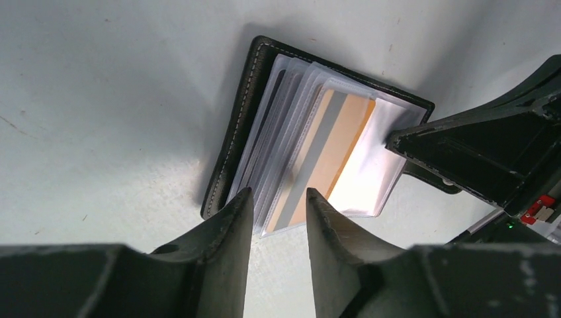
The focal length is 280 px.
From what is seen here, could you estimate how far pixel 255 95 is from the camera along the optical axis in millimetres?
140

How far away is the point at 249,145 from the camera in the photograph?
15.2 cm

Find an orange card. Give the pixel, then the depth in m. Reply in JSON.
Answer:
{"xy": [331, 152], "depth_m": 0.164}

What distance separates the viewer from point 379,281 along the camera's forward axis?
0.049 metres

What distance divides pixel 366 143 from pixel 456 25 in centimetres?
9.7

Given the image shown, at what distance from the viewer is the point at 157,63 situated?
119 millimetres

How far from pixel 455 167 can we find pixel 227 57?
0.528 feet

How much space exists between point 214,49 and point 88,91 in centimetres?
5.4

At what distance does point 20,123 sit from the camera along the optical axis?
0.355 ft

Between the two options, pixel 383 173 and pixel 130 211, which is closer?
pixel 130 211

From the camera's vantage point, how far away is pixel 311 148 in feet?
0.500

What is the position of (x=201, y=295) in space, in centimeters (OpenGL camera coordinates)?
(-1.7, -2.9, -6.0)

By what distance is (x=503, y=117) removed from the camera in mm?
173

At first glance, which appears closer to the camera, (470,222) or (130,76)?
(130,76)

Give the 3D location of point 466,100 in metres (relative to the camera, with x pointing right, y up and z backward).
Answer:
(0.155, 0.050, -0.236)

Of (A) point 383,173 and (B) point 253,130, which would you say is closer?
(B) point 253,130

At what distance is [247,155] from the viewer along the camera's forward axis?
0.506ft

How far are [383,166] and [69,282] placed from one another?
8.55 inches
